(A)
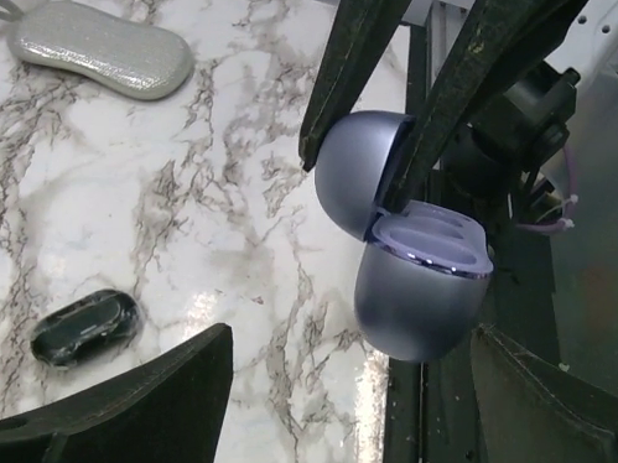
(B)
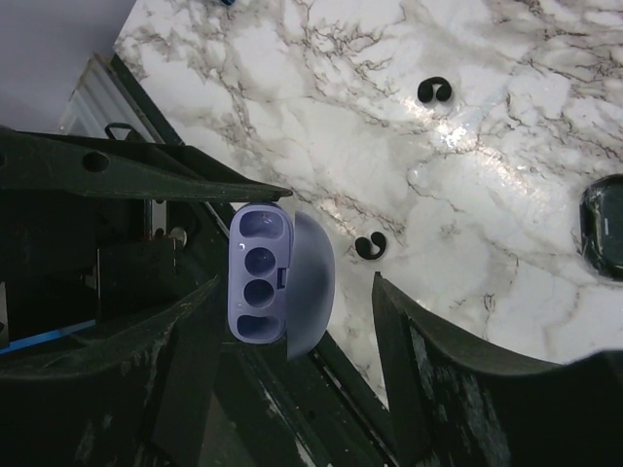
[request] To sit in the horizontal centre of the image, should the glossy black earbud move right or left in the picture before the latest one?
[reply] Right.
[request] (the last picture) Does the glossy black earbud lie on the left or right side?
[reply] Right.
